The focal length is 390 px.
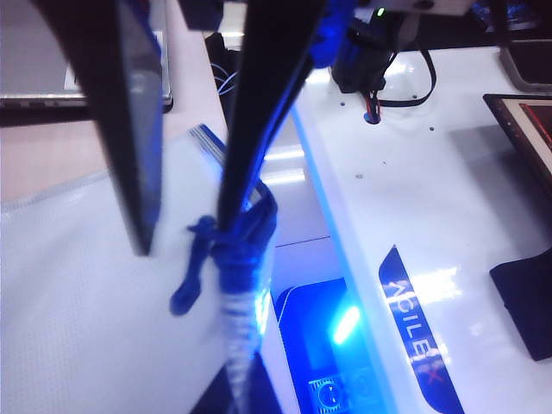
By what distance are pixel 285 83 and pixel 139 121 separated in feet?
0.135

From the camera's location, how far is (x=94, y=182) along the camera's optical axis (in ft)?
1.155

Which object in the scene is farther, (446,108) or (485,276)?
(446,108)

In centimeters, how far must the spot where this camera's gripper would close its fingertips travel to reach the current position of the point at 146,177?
5.7

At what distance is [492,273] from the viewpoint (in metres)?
0.363

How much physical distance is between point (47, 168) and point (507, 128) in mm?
444

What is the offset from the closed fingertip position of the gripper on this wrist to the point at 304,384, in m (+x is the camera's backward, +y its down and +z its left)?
(-0.737, 0.335, -0.053)

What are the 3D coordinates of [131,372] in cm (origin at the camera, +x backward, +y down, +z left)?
(-28.6, 11.9, 11.0)

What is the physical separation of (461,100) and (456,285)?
250 millimetres

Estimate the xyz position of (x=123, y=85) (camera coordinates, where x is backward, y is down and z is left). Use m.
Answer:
(-0.101, -0.032, 0.041)

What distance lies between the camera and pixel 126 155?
10.4 cm

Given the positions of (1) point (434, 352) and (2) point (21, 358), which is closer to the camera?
(2) point (21, 358)

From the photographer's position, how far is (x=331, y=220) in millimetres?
374

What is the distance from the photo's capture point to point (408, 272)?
1.156 ft

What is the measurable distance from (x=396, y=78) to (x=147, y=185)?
0.443 meters

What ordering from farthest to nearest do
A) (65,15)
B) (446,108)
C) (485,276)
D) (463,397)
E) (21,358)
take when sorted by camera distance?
(446,108), (485,276), (463,397), (21,358), (65,15)

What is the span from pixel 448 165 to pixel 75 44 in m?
0.401

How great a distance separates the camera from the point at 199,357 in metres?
0.295

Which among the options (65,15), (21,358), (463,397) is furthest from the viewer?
(463,397)

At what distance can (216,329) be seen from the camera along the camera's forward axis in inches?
12.11

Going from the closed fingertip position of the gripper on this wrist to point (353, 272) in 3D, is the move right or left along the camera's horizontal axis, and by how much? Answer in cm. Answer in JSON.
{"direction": "right", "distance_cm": 7.1}

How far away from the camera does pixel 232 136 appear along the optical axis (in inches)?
4.07

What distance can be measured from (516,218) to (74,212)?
42.0 centimetres

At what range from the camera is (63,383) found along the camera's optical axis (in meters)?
0.270

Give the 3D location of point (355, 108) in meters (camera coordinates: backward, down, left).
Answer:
(-0.449, -0.115, -0.083)

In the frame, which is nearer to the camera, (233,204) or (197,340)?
(233,204)

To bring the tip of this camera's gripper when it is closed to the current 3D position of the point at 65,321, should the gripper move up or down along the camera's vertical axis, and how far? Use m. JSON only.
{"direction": "down", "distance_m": 0.045}
